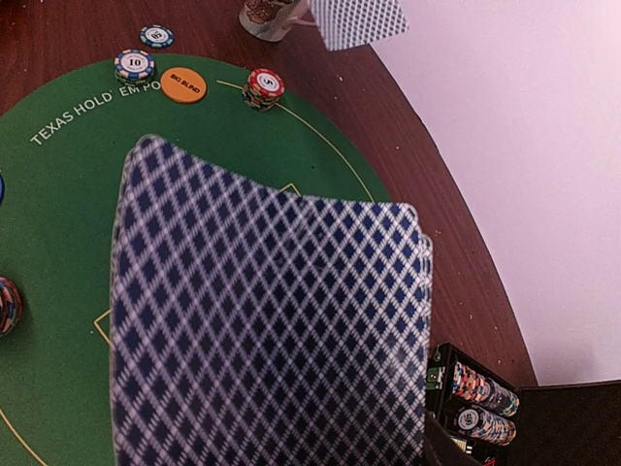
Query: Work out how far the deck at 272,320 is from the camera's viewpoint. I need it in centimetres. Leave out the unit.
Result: 6
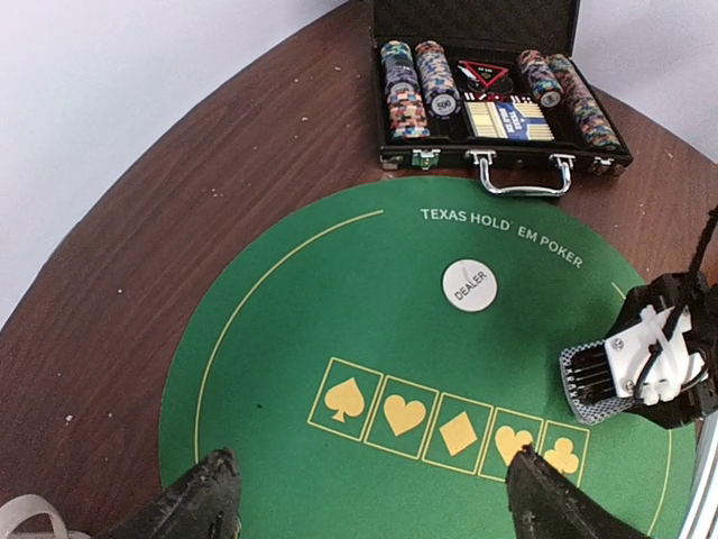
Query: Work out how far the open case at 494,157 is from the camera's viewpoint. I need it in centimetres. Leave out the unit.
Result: 35
